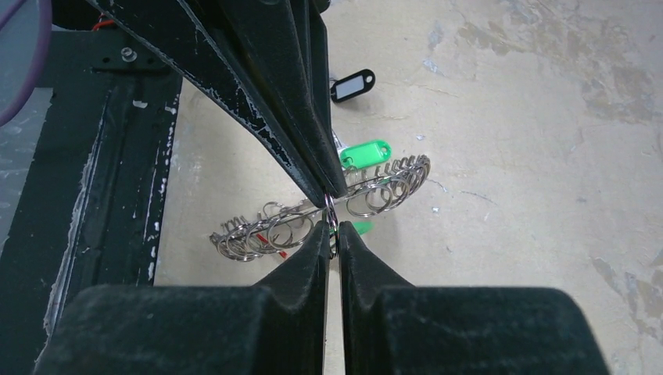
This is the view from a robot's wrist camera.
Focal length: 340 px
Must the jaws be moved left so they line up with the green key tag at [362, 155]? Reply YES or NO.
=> NO.
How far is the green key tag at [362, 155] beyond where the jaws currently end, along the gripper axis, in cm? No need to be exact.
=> 12 cm.
